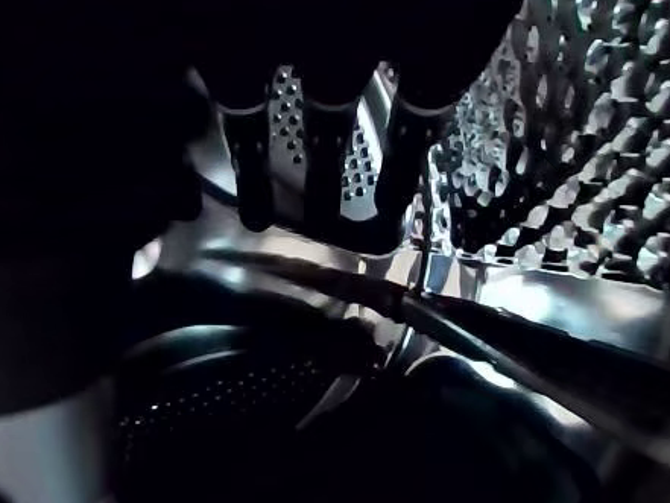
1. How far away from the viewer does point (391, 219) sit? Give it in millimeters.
163 mm
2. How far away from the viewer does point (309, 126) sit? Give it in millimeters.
125 mm
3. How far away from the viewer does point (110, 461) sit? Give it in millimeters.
114 mm
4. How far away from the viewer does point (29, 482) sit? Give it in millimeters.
101 mm
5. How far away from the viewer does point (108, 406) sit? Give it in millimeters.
106 mm
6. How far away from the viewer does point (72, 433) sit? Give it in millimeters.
99 mm
